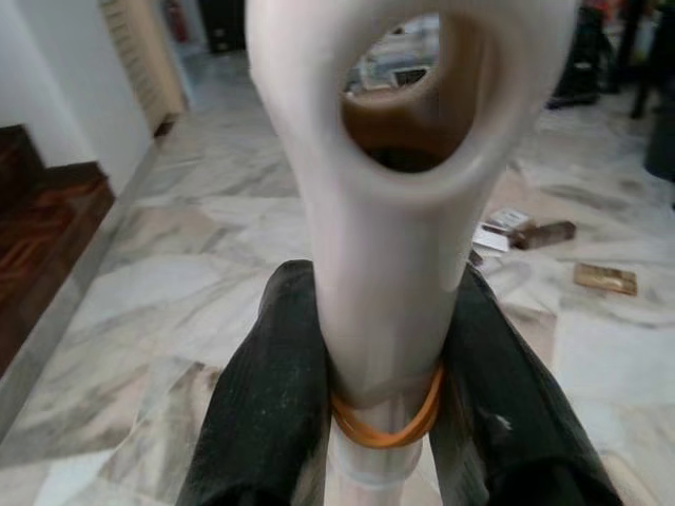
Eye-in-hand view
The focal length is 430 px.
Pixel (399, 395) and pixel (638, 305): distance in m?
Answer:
Roughly 1.249 m.
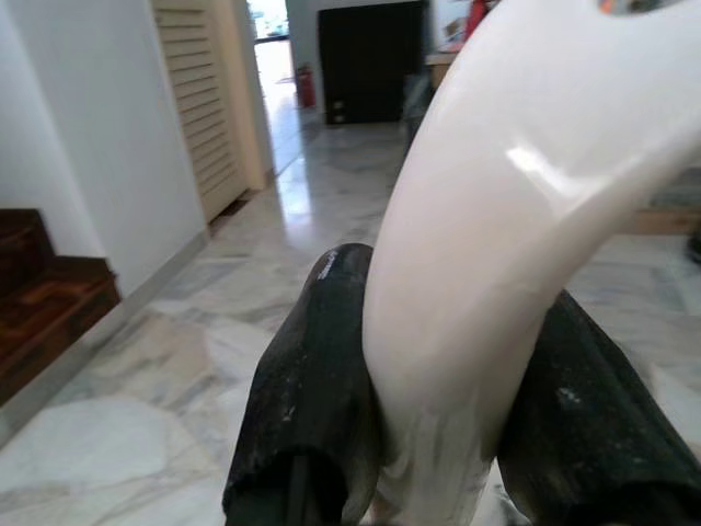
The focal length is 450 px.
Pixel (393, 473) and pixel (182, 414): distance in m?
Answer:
Roughly 1.204 m.
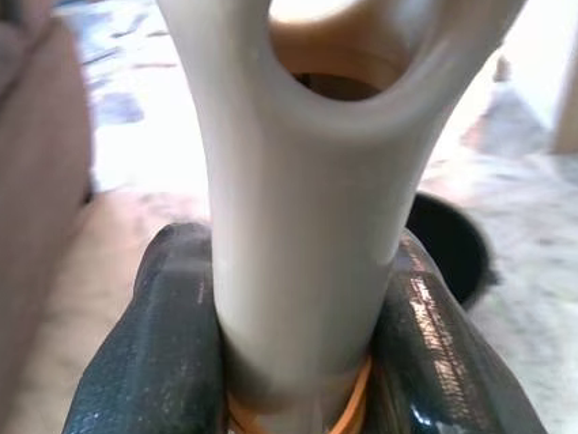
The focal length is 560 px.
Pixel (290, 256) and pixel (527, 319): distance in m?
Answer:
Roughly 1.085 m.
